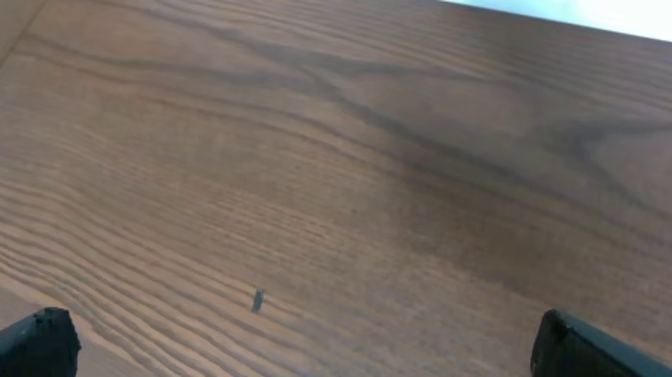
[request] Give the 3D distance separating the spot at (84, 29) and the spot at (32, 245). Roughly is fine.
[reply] ~22 centimetres
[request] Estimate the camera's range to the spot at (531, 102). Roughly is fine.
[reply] ~36 centimetres
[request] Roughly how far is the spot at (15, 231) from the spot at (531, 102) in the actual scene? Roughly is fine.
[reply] ~42 centimetres
